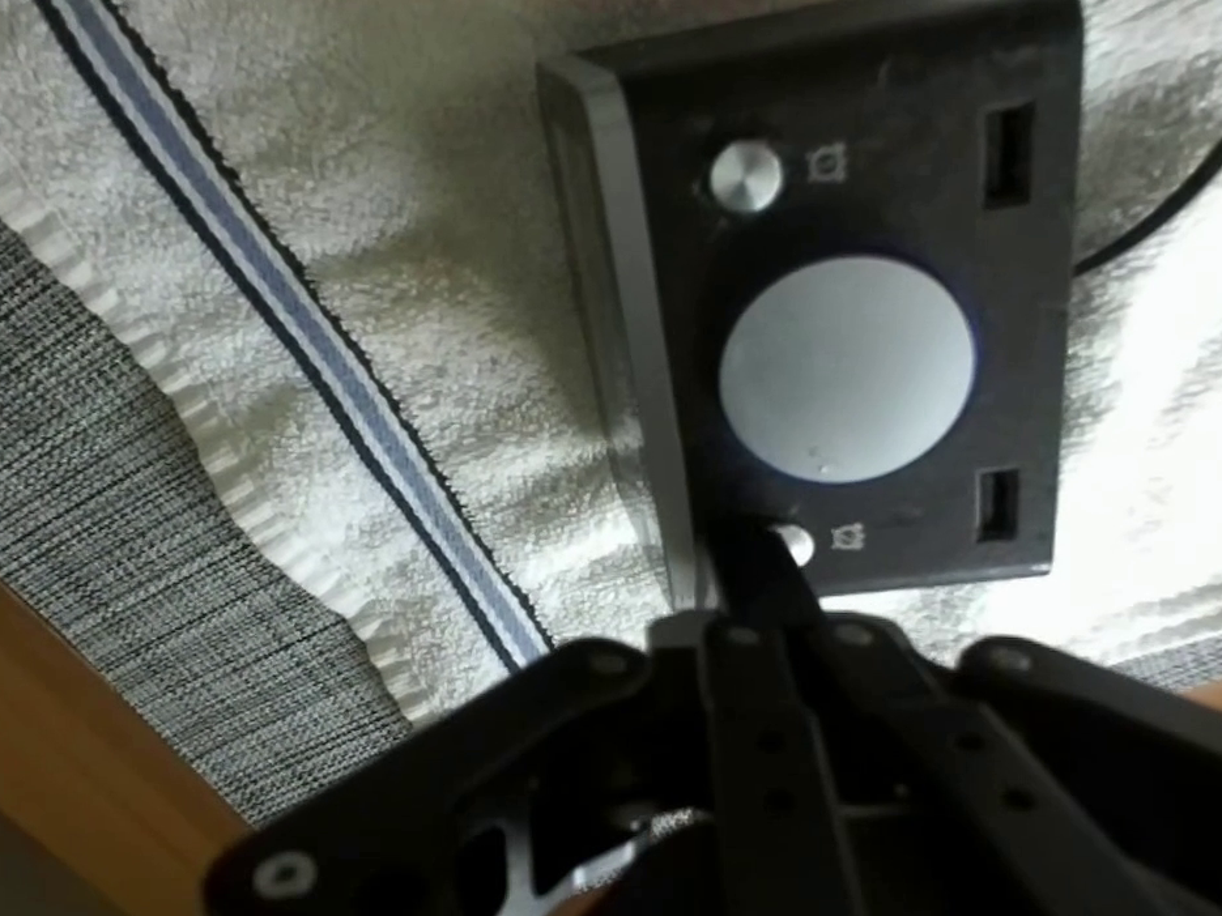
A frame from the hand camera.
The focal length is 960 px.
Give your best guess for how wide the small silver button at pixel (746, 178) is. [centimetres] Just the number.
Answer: 1.1
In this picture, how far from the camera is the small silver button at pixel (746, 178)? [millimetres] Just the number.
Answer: 138
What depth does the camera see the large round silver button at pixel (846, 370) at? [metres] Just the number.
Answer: 0.149
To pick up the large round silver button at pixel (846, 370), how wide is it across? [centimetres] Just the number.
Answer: 3.8
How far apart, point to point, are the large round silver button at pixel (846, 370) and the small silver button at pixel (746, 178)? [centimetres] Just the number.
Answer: 3.3
